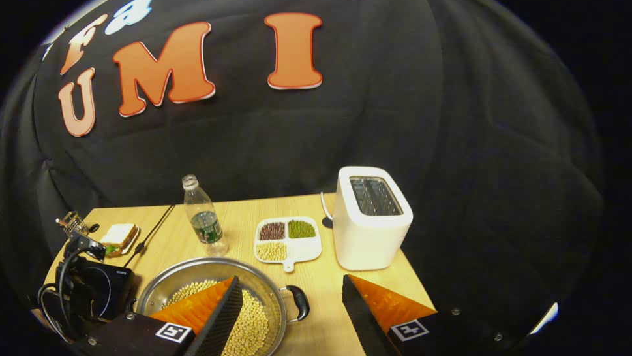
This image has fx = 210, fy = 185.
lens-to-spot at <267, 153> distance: 22.9 in.
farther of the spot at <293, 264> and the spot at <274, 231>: The spot at <274, 231>.
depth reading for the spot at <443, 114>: 22.4 in.
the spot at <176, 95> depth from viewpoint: 16.6 in.
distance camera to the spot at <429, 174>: 27.6 in.
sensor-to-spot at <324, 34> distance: 16.1 in.
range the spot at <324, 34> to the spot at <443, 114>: 18.0 in.
